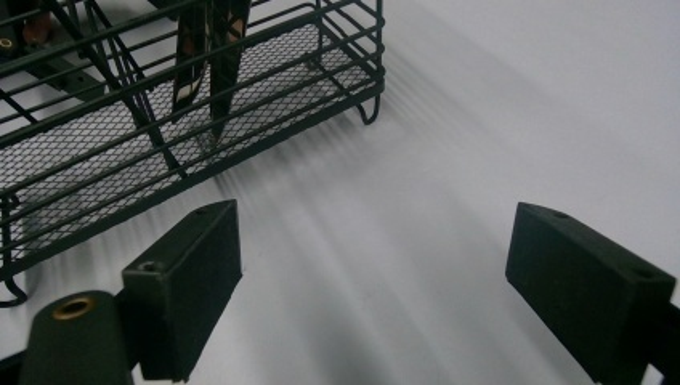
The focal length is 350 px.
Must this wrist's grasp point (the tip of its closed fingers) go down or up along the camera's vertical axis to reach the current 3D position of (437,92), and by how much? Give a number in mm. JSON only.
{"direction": "up", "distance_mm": 67}

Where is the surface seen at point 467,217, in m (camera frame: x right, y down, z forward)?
(0.060, 0.012, 0.163)

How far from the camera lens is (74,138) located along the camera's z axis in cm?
21.4

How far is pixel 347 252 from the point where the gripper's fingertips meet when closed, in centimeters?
5.2

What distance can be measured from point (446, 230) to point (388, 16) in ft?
0.571

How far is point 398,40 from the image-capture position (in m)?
0.238

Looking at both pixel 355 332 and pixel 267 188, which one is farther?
pixel 267 188

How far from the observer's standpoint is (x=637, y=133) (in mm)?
179

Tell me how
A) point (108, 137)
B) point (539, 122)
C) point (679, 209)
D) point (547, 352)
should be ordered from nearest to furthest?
1. point (547, 352)
2. point (679, 209)
3. point (539, 122)
4. point (108, 137)

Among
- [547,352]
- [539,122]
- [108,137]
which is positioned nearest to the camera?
[547,352]

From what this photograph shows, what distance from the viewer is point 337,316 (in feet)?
0.476

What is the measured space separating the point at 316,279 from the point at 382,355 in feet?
0.135

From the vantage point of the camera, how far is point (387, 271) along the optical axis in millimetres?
153

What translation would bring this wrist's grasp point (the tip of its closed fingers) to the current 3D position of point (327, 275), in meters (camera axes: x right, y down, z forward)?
(-0.014, 0.030, 0.043)

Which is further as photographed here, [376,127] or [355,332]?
[376,127]

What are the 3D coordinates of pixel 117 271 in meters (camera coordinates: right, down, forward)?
(-0.106, 0.038, 0.165)

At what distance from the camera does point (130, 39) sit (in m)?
0.279

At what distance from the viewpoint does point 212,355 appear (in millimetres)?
141

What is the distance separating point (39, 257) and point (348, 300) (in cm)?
12.5

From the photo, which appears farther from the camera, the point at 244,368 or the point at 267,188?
the point at 267,188

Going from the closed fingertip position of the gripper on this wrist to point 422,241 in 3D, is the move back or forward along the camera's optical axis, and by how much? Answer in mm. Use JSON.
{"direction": "forward", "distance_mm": 47}

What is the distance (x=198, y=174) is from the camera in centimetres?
15.1

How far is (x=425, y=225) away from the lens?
0.163m

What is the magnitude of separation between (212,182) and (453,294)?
0.133 metres

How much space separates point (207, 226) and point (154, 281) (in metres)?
0.019

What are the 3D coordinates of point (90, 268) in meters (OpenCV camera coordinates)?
(-0.121, 0.037, 0.168)

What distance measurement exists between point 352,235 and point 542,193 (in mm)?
94
